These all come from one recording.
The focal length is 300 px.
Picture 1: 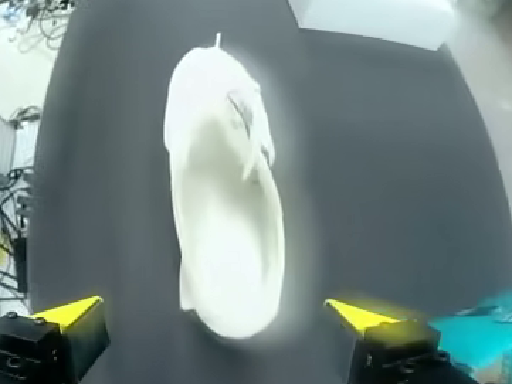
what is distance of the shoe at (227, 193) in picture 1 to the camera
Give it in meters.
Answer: 0.221 m
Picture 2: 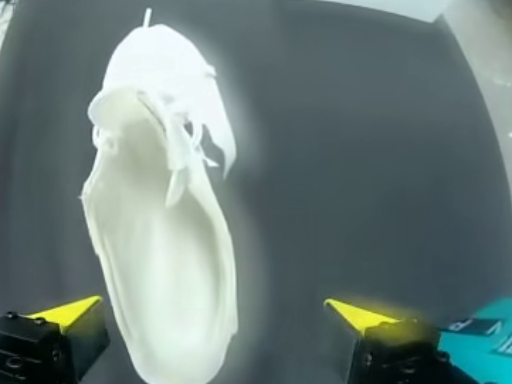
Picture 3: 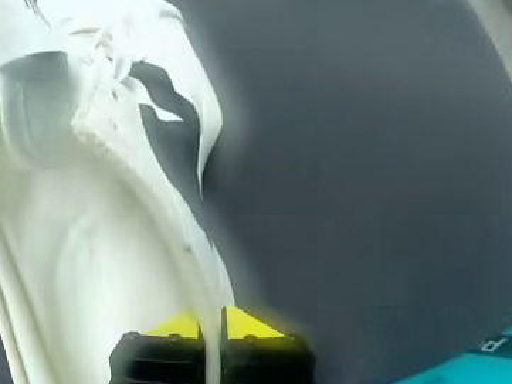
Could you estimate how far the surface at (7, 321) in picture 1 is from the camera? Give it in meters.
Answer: 0.059 m
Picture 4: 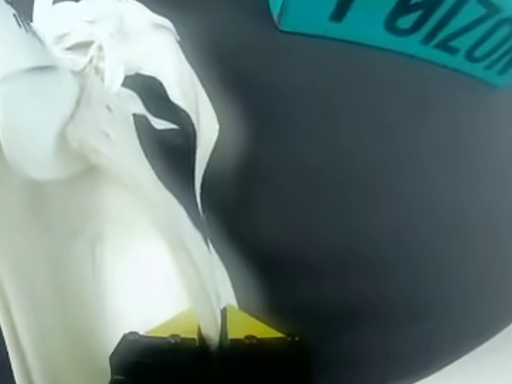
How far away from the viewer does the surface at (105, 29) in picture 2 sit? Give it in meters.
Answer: 0.274 m
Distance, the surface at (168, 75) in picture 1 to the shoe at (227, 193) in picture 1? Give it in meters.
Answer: 0.204 m
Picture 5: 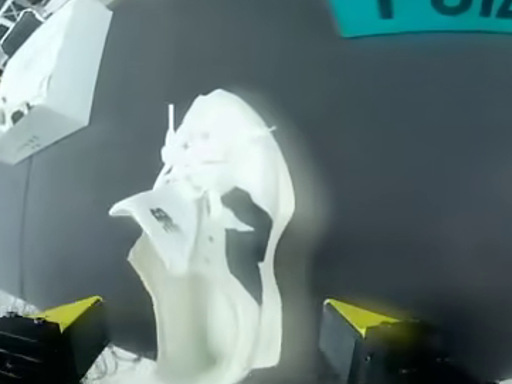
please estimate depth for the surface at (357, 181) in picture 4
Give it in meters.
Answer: 0.251 m
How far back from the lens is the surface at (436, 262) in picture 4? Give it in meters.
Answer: 0.251 m
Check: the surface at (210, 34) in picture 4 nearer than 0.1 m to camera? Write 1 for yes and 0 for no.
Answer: 0
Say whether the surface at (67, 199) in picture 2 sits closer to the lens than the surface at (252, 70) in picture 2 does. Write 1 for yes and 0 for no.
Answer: 1
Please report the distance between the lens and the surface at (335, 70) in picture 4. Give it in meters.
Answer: 0.276 m
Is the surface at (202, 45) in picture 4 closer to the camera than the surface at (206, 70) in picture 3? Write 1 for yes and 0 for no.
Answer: 0
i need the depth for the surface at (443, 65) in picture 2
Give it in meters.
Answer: 0.361 m
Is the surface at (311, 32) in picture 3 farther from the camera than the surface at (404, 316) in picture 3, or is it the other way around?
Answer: the surface at (311, 32) in picture 3
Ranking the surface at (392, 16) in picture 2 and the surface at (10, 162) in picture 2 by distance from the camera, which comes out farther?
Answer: the surface at (392, 16) in picture 2
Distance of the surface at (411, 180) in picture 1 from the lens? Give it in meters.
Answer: 0.354 m
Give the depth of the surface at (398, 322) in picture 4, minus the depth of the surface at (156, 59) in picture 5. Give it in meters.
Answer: -0.182 m
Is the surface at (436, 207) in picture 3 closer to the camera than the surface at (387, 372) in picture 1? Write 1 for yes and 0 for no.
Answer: 0
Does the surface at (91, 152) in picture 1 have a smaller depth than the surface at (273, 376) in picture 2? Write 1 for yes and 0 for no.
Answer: 0
